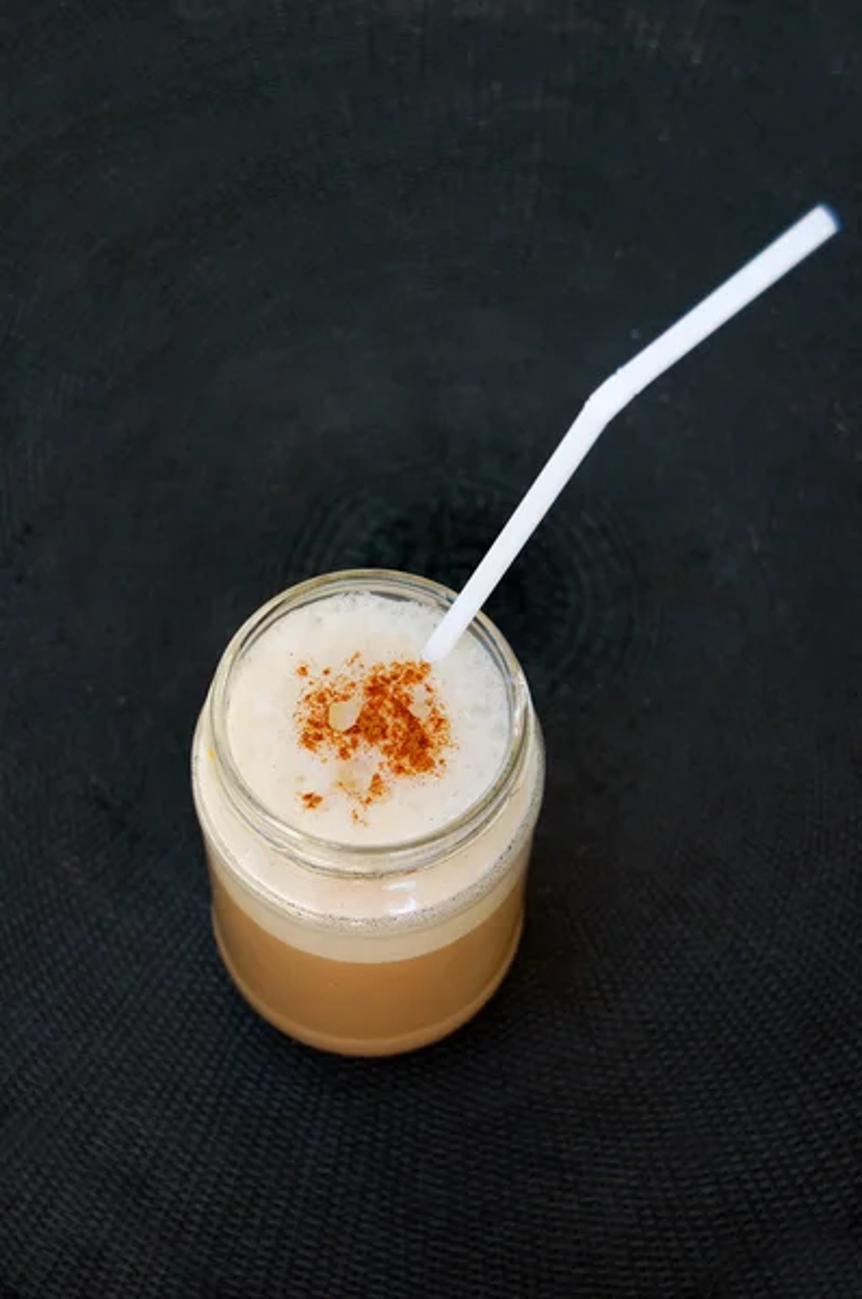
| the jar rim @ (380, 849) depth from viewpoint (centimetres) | 59.7 |
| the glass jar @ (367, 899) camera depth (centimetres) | 61.4 |
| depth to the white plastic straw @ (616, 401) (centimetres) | 55.9 |
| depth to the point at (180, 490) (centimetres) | 74.3 |
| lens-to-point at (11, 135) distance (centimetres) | 75.7 |
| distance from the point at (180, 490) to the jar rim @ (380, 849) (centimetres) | 17.8 |
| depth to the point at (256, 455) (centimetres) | 75.0 |
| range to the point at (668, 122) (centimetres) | 76.5 |
